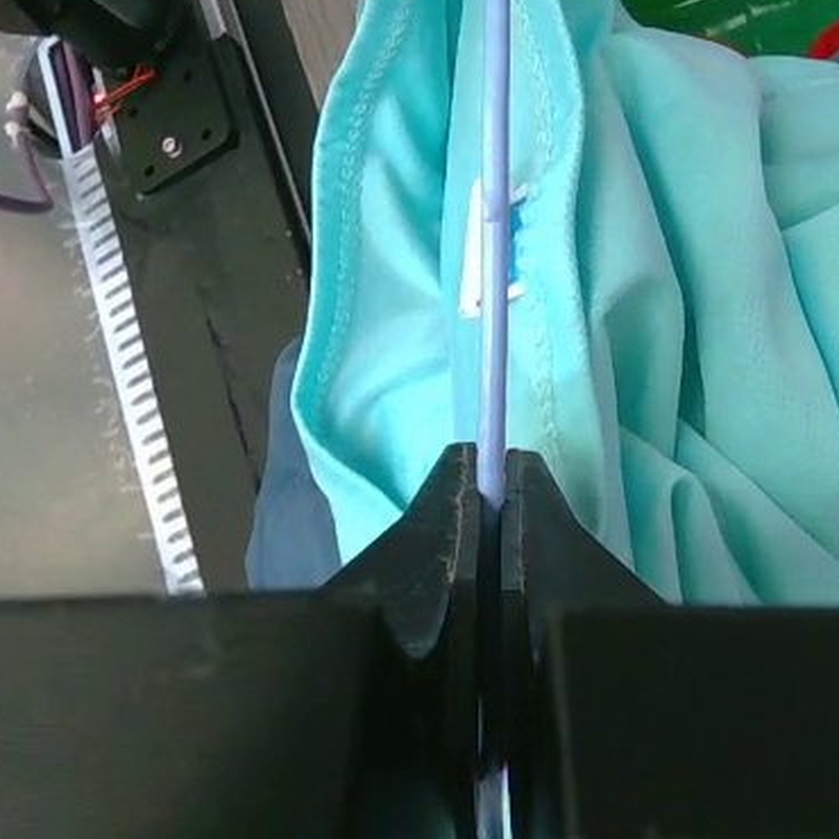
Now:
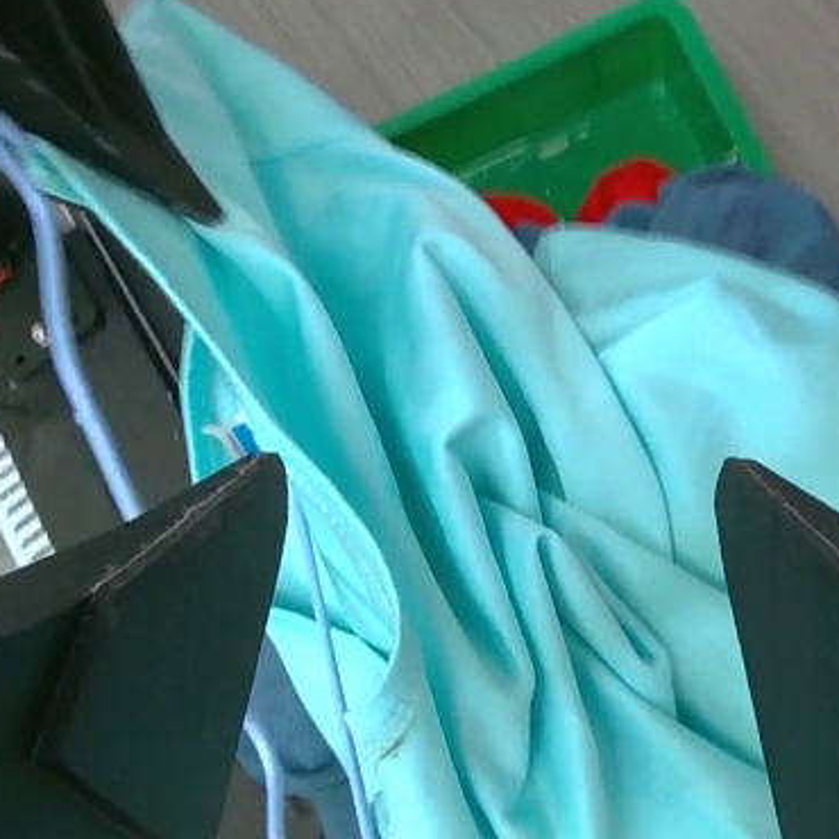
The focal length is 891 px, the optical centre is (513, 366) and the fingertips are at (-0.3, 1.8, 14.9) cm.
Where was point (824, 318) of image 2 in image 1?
out of view
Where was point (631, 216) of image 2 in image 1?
out of view
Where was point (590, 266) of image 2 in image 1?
[800, 105]
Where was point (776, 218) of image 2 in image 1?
out of view
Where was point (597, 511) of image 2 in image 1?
[747, 466]
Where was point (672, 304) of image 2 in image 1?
out of view
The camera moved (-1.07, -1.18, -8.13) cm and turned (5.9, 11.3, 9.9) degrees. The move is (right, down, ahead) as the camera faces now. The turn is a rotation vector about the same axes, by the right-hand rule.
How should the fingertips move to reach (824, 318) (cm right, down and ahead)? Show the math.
Match in image 1: out of view, so can't triangulate
Estimated depth ~ 26.7 cm
Right of the camera = (x - centre x) * depth / focal length = (824 - 513) * 26.7 / 891 = 9.3 cm
Down from the camera = (y - centre y) * depth / focal length = (318 - 366) * 26.7 / 891 = -1.4 cm
From the fingertips = (right, down, depth) - fingertips = (9.3, -1.4, 26.7) - (-0.3, 1.8, 14.9) = (9.6, -3.2, 11.8) cm
Between the fingers? no
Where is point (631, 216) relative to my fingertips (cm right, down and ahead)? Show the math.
Match in image 1: out of view, so can't triangulate
Estimated depth ~ 35.1 cm
Right of the camera = (x - centre x) * depth / focal length = (631 - 513) * 35.1 / 891 = 4.6 cm
Down from the camera = (y - centre y) * depth / focal length = (216 - 366) * 35.1 / 891 = -5.9 cm
From the fingertips = (right, down, depth) - fingertips = (4.6, -5.9, 35.1) - (-0.3, 1.8, 14.9) = (4.9, -7.7, 20.2) cm
Between the fingers? no
